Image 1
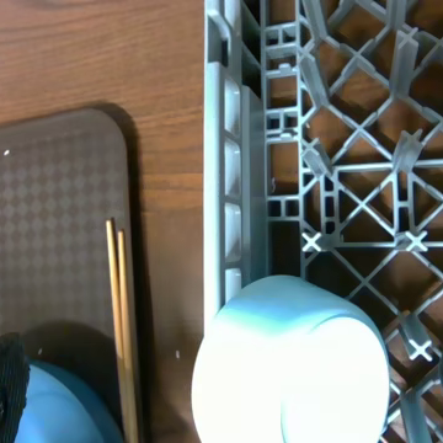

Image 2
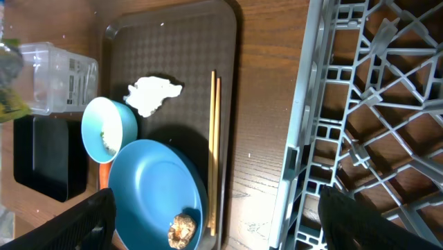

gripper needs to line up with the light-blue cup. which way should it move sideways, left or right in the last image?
Left
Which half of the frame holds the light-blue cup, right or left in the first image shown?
Right
